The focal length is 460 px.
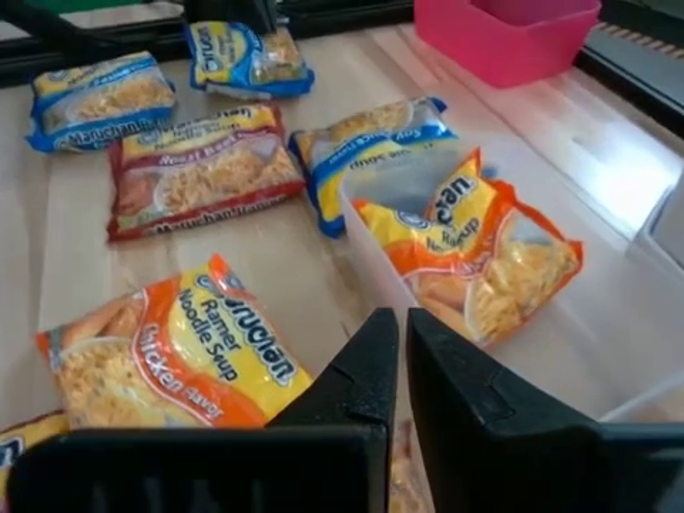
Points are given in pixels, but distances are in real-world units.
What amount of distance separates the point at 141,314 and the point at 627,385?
27.2cm

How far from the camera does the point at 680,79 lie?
453 millimetres

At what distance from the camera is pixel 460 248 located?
285mm

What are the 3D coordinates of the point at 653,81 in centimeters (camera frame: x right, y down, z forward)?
(31.2, -17.5, 44.9)

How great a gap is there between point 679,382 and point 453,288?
0.139 metres

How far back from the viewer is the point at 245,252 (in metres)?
0.328

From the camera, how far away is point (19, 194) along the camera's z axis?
0.373m

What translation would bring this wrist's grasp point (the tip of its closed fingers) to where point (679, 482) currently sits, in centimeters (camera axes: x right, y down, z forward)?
(1.2, 0.0, -7.2)

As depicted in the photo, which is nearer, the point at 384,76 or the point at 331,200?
the point at 331,200

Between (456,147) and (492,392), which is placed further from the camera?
(456,147)

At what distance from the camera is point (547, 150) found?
0.403 metres

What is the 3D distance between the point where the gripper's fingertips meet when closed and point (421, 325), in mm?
15

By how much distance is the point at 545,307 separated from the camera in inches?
11.42

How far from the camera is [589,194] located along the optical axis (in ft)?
1.188

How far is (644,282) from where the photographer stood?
302 millimetres

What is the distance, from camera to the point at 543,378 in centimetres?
25.8

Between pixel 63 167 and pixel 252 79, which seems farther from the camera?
pixel 252 79

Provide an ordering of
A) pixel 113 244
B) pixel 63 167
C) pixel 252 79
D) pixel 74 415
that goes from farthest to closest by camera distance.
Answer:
1. pixel 252 79
2. pixel 63 167
3. pixel 113 244
4. pixel 74 415

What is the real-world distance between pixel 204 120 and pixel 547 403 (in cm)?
37.6

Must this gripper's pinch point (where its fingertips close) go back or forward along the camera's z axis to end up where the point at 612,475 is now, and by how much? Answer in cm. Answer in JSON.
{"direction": "back", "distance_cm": 7.2}

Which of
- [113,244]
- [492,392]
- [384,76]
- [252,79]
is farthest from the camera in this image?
[384,76]

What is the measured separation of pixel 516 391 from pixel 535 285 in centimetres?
21.0

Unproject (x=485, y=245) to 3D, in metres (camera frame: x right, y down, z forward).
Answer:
(0.087, -0.007, 0.279)

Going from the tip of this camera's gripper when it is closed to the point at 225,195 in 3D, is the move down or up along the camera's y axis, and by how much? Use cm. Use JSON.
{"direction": "up", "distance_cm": 6.2}

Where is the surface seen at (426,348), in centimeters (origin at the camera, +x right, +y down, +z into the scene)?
(1.5, 1.6, 8.4)

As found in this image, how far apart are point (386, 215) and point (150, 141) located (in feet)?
0.708

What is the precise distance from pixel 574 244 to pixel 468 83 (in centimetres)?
27.7
